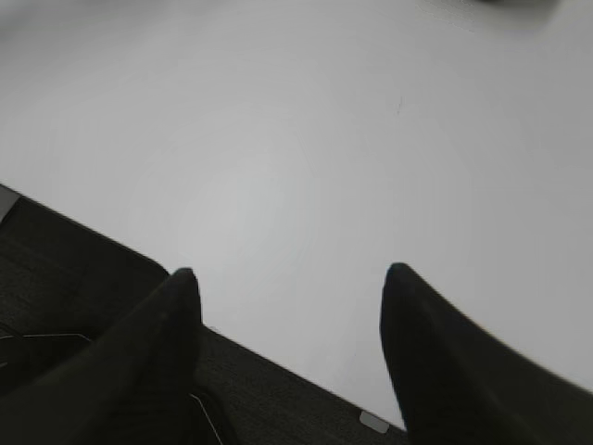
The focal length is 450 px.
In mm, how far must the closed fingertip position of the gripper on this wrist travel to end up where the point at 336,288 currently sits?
205

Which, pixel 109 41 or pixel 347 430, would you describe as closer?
pixel 109 41

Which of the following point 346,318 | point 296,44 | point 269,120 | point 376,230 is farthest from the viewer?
point 296,44

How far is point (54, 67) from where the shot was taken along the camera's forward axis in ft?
1.261

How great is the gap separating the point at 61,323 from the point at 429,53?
88.3cm

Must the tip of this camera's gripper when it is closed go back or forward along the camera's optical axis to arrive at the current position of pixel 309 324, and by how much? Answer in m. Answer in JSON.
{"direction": "forward", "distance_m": 0.190}

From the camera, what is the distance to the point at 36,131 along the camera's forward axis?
1.185ft

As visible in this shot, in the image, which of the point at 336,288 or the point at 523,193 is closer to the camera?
the point at 336,288

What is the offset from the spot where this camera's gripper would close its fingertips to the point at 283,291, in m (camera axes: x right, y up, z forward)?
(-0.009, -0.035, 0.198)

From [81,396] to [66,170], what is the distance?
0.323 metres

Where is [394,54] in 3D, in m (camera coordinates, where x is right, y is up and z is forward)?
(0.084, 0.133, 0.402)

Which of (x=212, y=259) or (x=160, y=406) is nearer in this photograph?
(x=160, y=406)

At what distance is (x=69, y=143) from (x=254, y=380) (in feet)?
2.271

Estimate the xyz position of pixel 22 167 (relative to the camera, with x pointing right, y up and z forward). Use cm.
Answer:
(-21.0, 2.9, 34.9)

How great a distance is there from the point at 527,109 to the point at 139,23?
13.50 inches

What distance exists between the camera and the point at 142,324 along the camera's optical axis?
0.089 metres

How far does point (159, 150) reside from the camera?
14.10 inches

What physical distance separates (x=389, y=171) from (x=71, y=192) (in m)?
0.242

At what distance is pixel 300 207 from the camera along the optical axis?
1.128ft

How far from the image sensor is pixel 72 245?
99.7 cm

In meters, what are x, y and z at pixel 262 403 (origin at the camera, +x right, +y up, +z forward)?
(-0.071, -0.391, 0.902)

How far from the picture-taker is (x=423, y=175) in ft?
1.172

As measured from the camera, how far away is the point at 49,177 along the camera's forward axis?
1.138ft

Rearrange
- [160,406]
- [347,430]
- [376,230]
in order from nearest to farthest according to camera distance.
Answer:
1. [160,406]
2. [376,230]
3. [347,430]

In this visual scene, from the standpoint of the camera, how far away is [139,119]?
0.368 meters

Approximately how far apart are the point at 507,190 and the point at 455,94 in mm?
94

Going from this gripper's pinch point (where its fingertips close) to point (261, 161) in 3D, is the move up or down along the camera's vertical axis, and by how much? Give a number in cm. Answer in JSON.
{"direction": "up", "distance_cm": 6.0}
